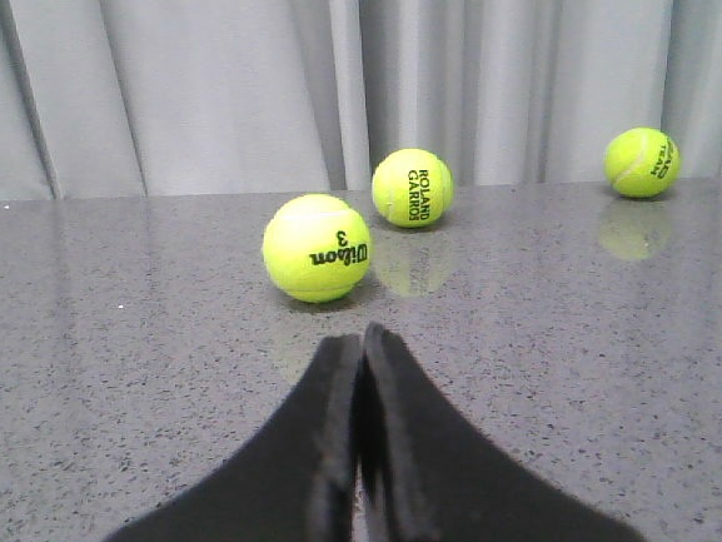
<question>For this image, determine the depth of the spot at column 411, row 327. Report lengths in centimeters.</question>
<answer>36.4 cm</answer>
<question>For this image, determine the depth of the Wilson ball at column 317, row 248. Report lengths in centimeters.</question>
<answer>36.2 cm</answer>
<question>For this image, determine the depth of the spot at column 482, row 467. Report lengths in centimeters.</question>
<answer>7.3 cm</answer>
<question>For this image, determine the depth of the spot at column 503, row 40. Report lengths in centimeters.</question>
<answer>60.6 cm</answer>
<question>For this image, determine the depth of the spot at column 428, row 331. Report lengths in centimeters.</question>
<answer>35.8 cm</answer>
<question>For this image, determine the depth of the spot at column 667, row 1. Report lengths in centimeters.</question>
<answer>58.9 cm</answer>
